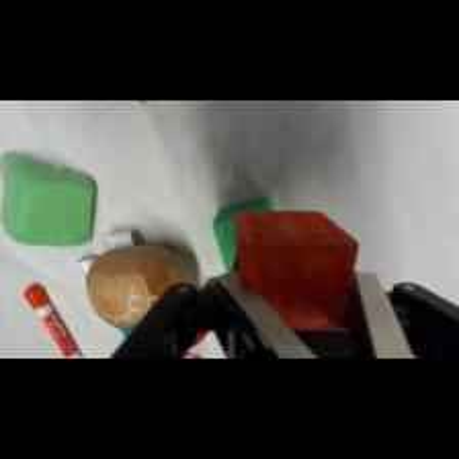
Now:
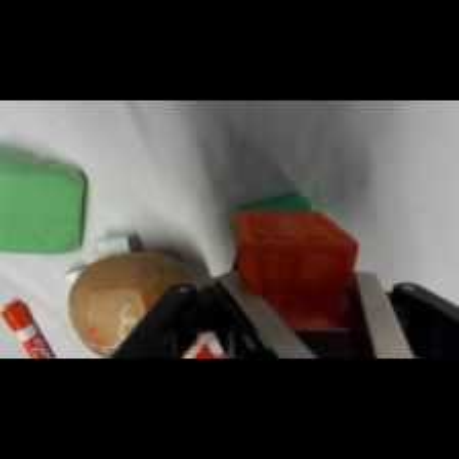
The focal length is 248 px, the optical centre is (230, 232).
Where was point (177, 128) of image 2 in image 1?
[170, 144]
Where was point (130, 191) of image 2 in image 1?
[131, 195]
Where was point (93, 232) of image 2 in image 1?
[101, 228]
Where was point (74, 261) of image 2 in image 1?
[85, 251]
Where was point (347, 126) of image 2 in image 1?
[305, 146]
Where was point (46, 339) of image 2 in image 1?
[60, 315]
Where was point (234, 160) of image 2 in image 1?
[217, 171]
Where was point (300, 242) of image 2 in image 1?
on the gripper
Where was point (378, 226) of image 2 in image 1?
hidden
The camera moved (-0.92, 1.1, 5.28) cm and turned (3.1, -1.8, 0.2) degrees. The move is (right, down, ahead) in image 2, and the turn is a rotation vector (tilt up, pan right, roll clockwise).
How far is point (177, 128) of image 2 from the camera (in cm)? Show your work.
Same point in image 1: (170, 144)
Lens distortion: small
With the camera's turn undone = (170, 144) rotated by (-3.1, 1.8, -0.2) degrees = (179, 160)
Shift in y = 160 - 128 = 32 px
Pixels from centre = 160 - 232 = -72 px
Depth = (focal length · move down - pixels from centre · move ahead) / shift = (248 · 1.1 - (-72) · 5.28) / 32 = (272.8 - (-380.16)) / 32 = 652.96 / 32 = 20.4 cm
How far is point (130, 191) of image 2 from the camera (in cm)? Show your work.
Same point in image 1: (131, 195)
Lens distortion: small
With the camera's turn undone = (131, 195) rotated by (-3.1, 1.8, -0.2) degrees = (140, 209)
Shift in y = 209 - 191 = 18 px
Pixels from centre = 209 - 232 = -23 px
Depth = (focal length · move down - pixels from centre · move ahead) / shift = (248 · 1.1 - (-23) · 5.28) / 18 = (272.8 - (-121.44)) / 18 = 394.24 / 18 = 21.9 cm
